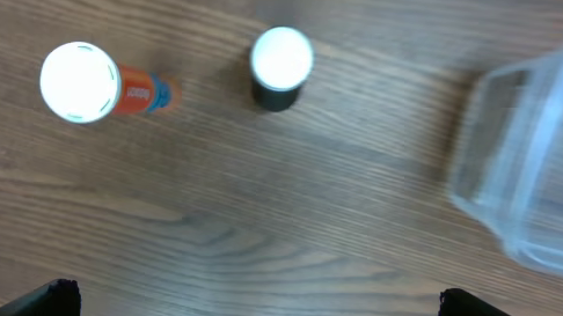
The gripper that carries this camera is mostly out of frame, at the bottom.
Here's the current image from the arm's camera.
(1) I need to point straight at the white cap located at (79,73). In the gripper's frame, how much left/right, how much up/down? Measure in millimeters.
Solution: Left: 77 millimetres, up: 38 millimetres
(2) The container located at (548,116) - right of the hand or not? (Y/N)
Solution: Y
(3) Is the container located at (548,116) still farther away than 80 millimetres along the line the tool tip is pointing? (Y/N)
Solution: Y
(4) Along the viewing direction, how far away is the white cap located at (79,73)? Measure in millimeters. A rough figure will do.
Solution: 162 millimetres
